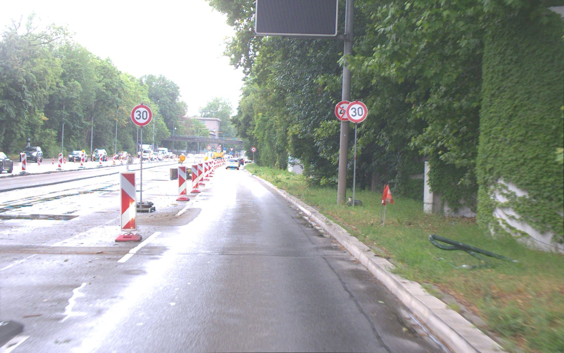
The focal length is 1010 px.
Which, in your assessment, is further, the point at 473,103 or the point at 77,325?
the point at 473,103

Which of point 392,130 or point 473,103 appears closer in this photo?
point 473,103

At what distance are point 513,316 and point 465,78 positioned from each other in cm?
1354

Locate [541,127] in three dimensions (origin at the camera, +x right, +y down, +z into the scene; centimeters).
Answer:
(461, -79, 1776)

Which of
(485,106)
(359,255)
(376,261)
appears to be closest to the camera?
(376,261)

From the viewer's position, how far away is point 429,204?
28200 mm

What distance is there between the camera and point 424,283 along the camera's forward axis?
37.4ft

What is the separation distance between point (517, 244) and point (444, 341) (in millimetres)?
8350

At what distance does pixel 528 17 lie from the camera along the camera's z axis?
18.1 metres

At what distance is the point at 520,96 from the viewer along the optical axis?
18386mm

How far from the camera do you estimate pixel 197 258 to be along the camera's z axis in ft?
49.9

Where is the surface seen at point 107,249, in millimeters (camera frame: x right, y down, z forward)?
(-2765, 1227, 16177)

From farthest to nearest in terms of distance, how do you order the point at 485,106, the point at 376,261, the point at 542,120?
the point at 485,106, the point at 542,120, the point at 376,261

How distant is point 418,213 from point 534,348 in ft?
56.7

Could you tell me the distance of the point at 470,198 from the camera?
26.0 metres

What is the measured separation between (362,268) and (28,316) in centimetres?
606

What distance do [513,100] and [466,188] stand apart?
7.64m

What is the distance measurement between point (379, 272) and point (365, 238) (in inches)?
171

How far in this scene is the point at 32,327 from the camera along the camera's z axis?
825 centimetres

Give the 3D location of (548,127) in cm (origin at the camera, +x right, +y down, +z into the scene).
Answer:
(471, -79, 1765)

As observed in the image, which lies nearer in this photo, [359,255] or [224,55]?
[359,255]

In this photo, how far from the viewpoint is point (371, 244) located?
16.6 metres

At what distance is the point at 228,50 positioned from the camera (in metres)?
50.5
